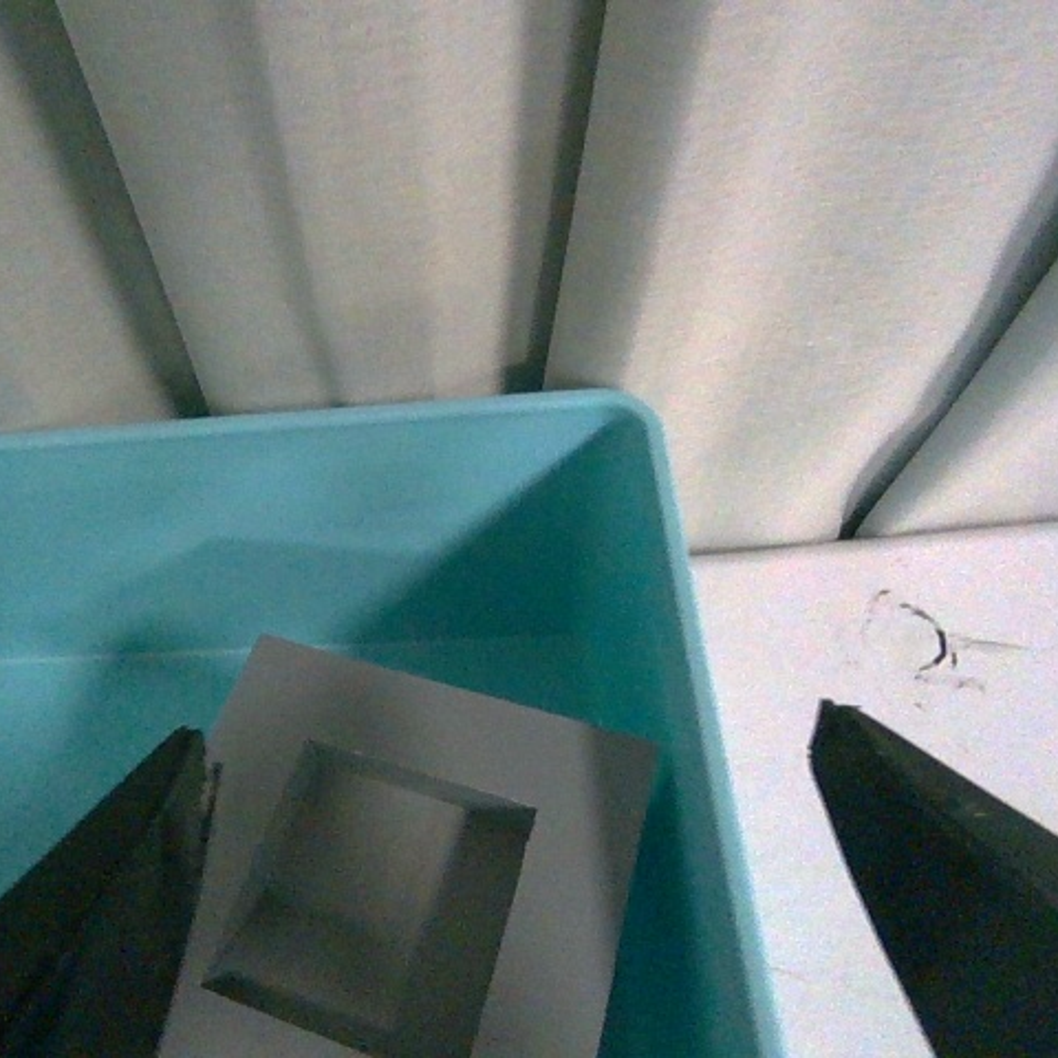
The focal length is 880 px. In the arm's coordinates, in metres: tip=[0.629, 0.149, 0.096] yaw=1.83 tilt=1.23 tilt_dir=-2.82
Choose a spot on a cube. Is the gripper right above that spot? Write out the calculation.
Cube: at (402, 884)
Going straight down, the gripper lands at: (501, 932)
Offset right in the image ≈ -0.019 m
Offset up in the image ≈ 0.010 m
Image right, in the arm's axes = (cos(yaw), sin(yaw)) = (cos(1.83), sin(1.83)) = (-0.256, 0.967)
Image up, in the arm's axes = (-sin(yaw), cos(yaw)) = (-0.967, -0.256)
Move = offset right × image right + offset up × image up = -0.019 × (-0.256, 0.967) + 0.010 × (-0.967, -0.256) = (-0.005, -0.021) m
Target = tip + move = (0.629, 0.149) + (-0.005, -0.021) = (0.624, 0.128) m
Length of the move = √((-0.005)² + (-0.021)²) = 0.022 m
Lined up (within 0.02 m)? 0.022 ≥ 0.02, so no
